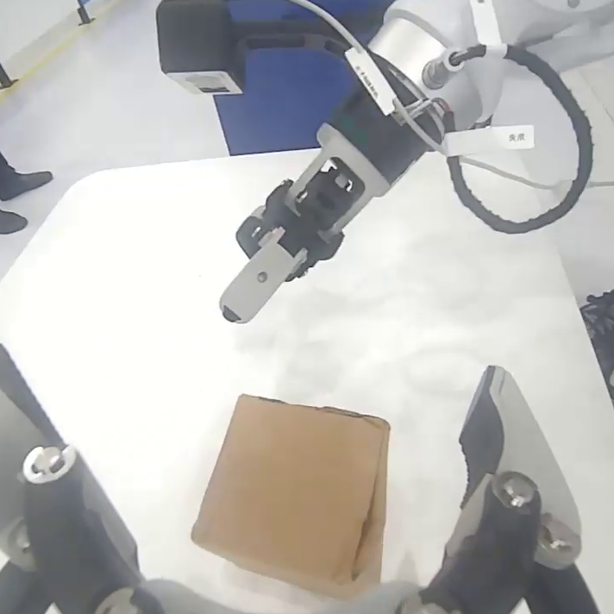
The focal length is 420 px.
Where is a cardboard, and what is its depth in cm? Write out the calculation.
Position in the image: (293, 507)
Edge pixels: (212, 474), (384, 513)
Apparent span = √((384 - 212)² + (513 - 474)²) = 176 px
True span ≈ 8.5 cm
Depth = focal length × true span / apparent span = 420 × 8.5 / 176 = 20.3 cm
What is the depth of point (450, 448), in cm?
27.9
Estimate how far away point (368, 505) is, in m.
0.187
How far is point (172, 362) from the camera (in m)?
0.367
